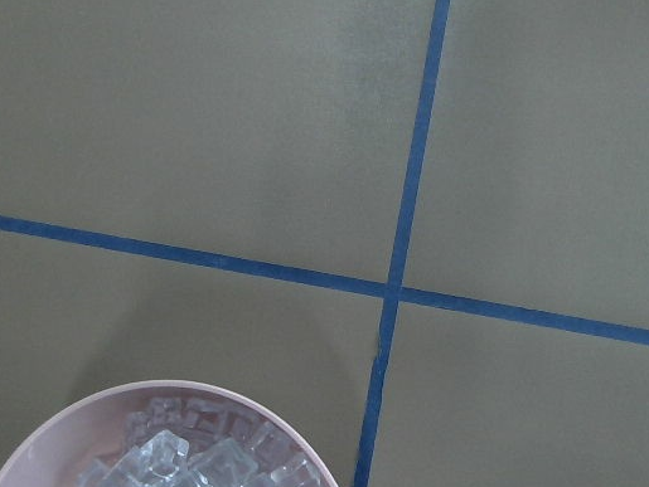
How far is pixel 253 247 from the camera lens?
404 millimetres

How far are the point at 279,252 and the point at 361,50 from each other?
157 millimetres

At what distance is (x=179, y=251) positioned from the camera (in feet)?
1.329

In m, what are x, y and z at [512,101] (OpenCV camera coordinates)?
(0.132, -0.100, 0.414)

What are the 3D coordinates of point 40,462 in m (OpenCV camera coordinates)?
(-0.156, 0.120, 0.314)

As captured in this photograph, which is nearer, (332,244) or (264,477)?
(264,477)

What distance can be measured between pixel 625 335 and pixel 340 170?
221mm

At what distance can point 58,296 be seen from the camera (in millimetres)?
403

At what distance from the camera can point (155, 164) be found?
0.415 metres

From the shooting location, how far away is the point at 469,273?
0.398 metres

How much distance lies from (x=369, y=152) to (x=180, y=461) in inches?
9.27

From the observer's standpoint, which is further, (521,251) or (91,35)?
(91,35)

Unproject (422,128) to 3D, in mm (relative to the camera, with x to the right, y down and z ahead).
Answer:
(69, -81, 413)

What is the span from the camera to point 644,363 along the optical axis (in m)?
0.388

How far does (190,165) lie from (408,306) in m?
0.182

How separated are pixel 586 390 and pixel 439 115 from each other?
0.212 meters

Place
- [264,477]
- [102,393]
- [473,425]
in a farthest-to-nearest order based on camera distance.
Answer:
[473,425], [264,477], [102,393]

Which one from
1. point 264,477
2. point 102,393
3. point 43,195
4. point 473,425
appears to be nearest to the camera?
point 102,393

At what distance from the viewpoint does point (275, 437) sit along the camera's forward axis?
329 mm

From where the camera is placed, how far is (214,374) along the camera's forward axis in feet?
1.286

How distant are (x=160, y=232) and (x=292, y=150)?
4.31 inches

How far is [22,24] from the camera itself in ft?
1.419

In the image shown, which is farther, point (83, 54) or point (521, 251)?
point (83, 54)
